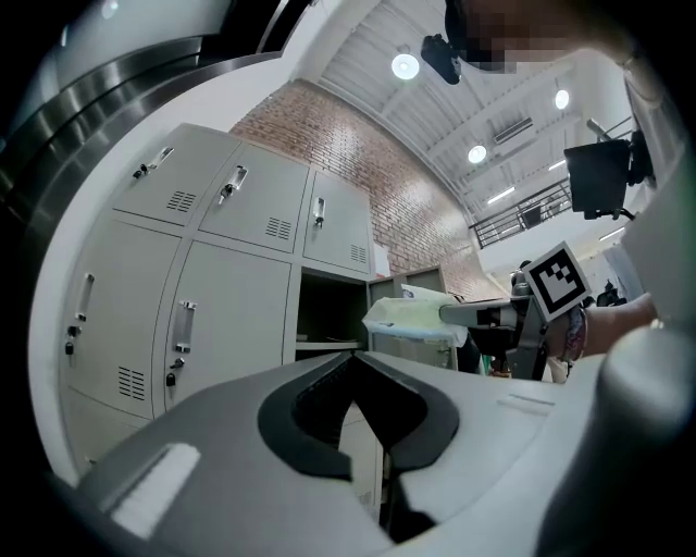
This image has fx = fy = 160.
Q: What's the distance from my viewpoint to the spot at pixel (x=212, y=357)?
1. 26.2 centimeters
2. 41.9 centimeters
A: 1. 26.2 centimeters
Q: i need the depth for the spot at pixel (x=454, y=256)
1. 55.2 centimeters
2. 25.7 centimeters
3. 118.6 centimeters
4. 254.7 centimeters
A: 4. 254.7 centimeters
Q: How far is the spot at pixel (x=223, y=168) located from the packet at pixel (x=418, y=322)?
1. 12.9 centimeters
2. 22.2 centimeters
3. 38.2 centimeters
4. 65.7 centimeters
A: 4. 65.7 centimeters
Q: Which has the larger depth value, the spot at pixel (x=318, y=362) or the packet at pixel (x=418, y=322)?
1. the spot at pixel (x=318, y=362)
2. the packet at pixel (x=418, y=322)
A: 2. the packet at pixel (x=418, y=322)
